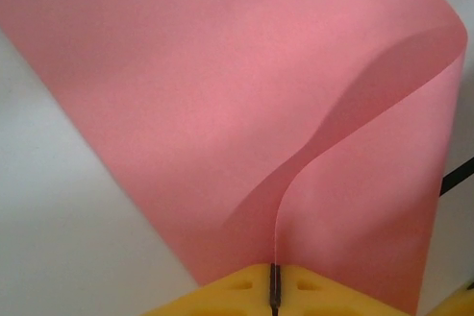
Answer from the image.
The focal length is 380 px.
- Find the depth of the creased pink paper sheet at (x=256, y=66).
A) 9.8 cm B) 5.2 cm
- A) 9.8 cm
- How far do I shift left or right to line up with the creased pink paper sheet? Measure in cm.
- left by 0.5 cm
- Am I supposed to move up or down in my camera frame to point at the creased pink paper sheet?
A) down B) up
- B) up
